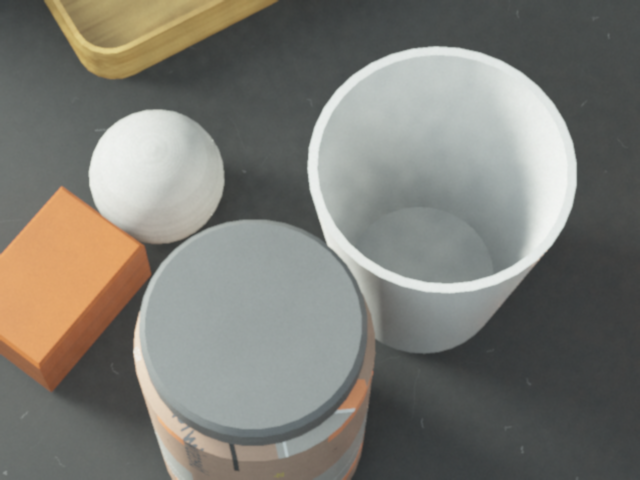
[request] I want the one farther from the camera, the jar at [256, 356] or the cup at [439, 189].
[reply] the cup
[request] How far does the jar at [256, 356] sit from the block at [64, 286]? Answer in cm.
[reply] 13.8 centimeters
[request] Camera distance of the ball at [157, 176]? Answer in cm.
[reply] 62.4 centimeters
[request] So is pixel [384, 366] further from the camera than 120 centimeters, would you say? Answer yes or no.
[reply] no
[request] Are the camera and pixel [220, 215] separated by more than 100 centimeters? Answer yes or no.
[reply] no
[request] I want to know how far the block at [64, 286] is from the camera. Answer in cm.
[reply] 62.5 centimeters
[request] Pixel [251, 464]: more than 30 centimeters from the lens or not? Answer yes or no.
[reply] yes
